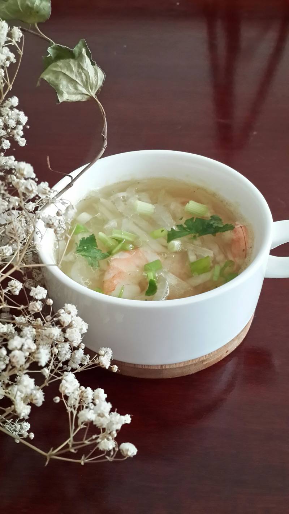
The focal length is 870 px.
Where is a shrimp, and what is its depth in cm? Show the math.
Location: (126, 269)
Endpoints: (103, 288), (150, 250)
Apparent span = √((150 − 103)² + (288 − 250)²) = 60 px
Physical span ≈ 3.0 cm
Distance = focal length × physical span / apparent span = 870 × 3.0 / 60 = 43.5 cm
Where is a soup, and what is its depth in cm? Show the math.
Location: (155, 241)
Endpoints: (69, 244), (250, 239)
Apparent span = √((250 − 69)² + (244 − 239)²) = 181 px
Physical span ≈ 9.5 cm
Distance = focal length × physical span / apparent span = 870 × 9.5 / 181 = 45.7 cm
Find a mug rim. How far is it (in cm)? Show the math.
Location: (169, 302)
Endpoints: (52, 273), (272, 219)
Apparent span = √((272 − 52)² + (273 − 219)²) = 227 px
Physical span ≈ 10.4 cm
Distance = focal length × physical span / apparent span = 870 × 10.4 / 227 = 39.9 cm
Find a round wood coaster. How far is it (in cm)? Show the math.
Location: (184, 364)
Endpoints: (121, 373), (245, 337)
Apparent span = √((245 − 121)² + (373 − 337)²) = 129 px
Physical span ≈ 6.3 cm
Distance = focal length × physical span / apparent span = 870 × 6.3 / 129 = 42.5 cm
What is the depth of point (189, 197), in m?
0.482
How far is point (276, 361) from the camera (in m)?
0.438
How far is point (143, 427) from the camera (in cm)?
40.9
